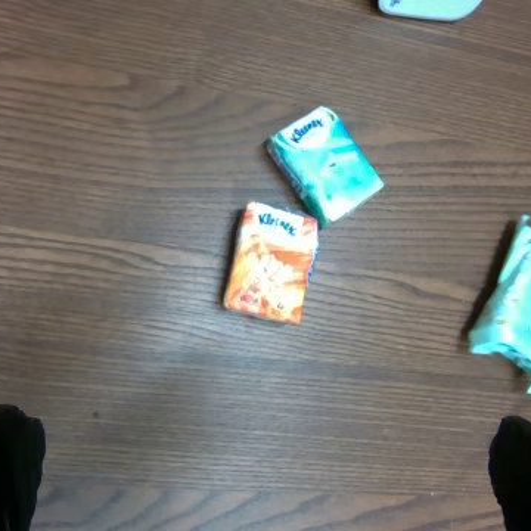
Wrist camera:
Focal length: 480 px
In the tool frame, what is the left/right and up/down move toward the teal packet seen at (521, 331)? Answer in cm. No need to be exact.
right by 19 cm / down by 12 cm
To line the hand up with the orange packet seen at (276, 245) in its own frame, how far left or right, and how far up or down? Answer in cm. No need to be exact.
right by 1 cm / down by 6 cm
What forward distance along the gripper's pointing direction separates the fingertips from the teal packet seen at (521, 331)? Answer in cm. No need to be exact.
approx. 22 cm
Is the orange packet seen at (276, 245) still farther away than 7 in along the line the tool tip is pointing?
yep
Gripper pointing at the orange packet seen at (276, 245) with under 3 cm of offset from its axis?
nope
